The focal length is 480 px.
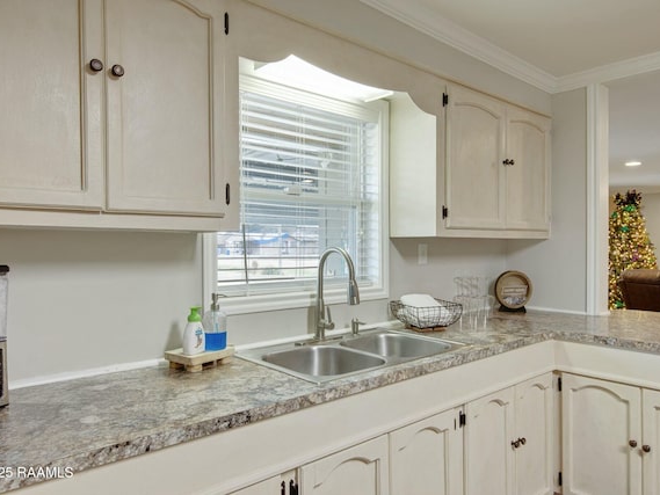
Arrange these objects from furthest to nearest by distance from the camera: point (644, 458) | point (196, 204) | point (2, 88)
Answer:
point (644, 458) > point (196, 204) > point (2, 88)

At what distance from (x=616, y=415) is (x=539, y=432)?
0.34 metres

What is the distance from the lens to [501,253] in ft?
10.2

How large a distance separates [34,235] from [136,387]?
1.74ft

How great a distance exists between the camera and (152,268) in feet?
5.41

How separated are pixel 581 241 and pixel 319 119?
172 centimetres

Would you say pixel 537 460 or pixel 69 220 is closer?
pixel 69 220

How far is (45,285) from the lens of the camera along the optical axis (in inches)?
56.8

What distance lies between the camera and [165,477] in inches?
42.6

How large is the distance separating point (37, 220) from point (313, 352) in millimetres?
1101

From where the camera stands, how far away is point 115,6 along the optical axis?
1.29 meters

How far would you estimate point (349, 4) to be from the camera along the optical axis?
6.30ft

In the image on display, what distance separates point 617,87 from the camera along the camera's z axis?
9.59 feet

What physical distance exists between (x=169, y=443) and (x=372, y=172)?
166cm

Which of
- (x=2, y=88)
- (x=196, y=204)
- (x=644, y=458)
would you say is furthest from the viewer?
(x=644, y=458)

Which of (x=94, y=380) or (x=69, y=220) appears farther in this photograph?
(x=94, y=380)

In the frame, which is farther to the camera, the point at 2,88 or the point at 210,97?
the point at 210,97

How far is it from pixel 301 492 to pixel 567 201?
2.36 metres

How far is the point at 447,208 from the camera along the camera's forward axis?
228cm

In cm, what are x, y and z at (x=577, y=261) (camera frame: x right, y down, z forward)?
(146, 8, 282)

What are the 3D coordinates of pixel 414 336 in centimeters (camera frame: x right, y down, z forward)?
(37, 39, 212)

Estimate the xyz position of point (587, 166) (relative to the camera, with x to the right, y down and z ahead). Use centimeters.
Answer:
(150, -47, 278)

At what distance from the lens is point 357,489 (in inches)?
57.3
